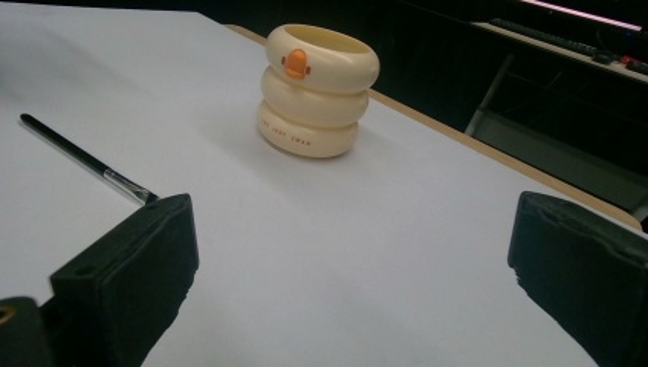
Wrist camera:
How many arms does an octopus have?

An octopus has eight arms.

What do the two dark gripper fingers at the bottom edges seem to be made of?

Dark plastic or rubber

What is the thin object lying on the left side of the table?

A brush

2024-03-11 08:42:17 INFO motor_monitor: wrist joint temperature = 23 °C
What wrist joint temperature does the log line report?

The log line reports a wrist joint temperature of 23 °C.

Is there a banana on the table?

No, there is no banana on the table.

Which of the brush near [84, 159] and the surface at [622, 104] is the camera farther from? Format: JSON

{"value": "surface at [622, 104]"}

